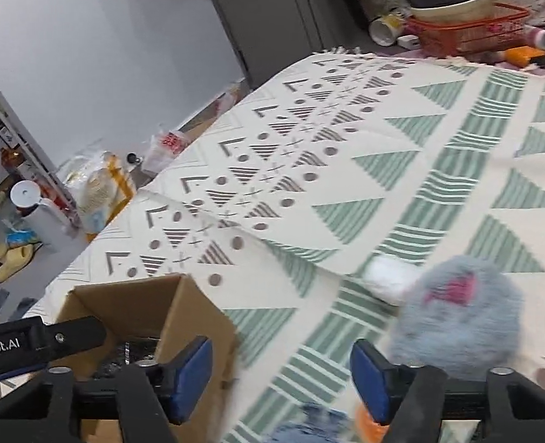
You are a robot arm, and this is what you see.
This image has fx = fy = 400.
The estimated depth of the small white wad seen at (385, 273) from the camera is 29.5cm.
The spot at (440, 320) has a depth from the camera of 23.3cm.
Relative to the camera, the spot at (161, 49) sits at a depth of 146.3cm.
Between the grey plush toy seen at (458, 319) and the spot at (489, 9), the object deeper in the scene is the spot at (489, 9).
The spot at (332, 205) lies at roughly 44.3cm from the camera.
Along the viewing axis, the spot at (276, 116) lies beyond the spot at (349, 234) by 20.5cm.
